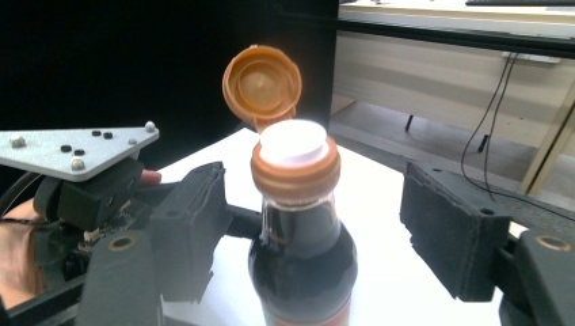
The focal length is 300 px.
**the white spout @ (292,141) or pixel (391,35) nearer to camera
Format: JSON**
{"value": "white spout @ (292,141)"}

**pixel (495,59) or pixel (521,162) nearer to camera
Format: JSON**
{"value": "pixel (495,59)"}

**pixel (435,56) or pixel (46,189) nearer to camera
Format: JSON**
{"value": "pixel (46,189)"}

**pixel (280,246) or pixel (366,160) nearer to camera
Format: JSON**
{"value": "pixel (280,246)"}

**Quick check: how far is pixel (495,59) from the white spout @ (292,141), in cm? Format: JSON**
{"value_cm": 136.5}

